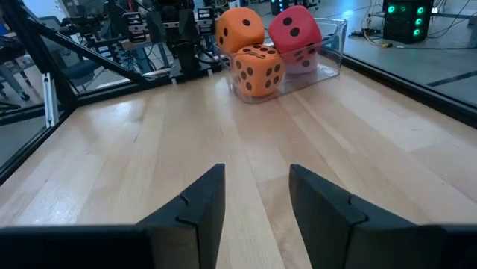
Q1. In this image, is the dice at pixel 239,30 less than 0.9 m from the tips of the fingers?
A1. Yes.

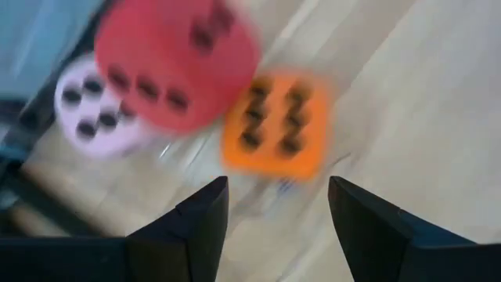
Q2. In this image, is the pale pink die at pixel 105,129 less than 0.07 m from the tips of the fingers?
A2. No.

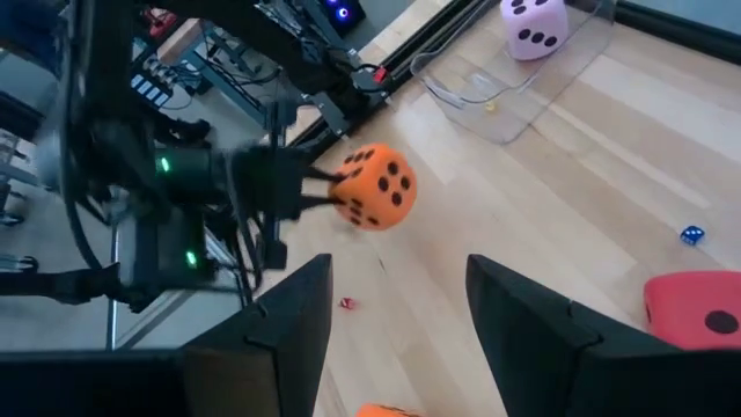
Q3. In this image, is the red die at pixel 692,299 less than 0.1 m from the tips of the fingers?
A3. No.

